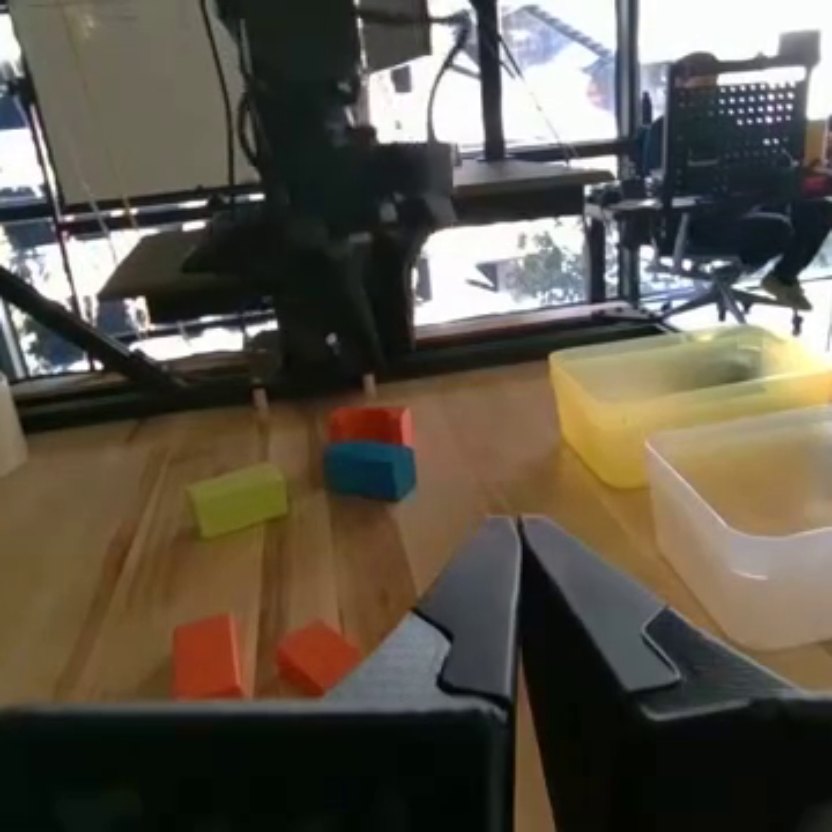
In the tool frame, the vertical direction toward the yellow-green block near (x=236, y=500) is down.
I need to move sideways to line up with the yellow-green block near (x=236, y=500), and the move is 15.4 centimetres to the left.
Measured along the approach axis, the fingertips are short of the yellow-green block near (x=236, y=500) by 35.5 centimetres.
